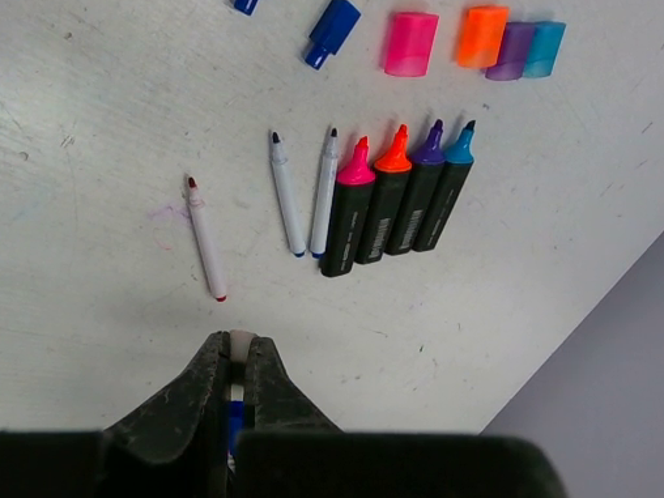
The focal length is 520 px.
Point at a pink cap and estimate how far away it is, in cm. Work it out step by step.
Position in the image: (409, 43)
Edge pixels: (385, 39), (432, 48)
Span in pixels = sqrt((432 - 385)**2 + (48 - 39)**2) = 48 px
True span ~ 2.6 cm
Distance = focal length * true span / span in pixels = 520 * 2.6 / 48 = 28.2 cm
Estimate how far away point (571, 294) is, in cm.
58.3
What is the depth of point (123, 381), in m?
0.34
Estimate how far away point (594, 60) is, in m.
0.37
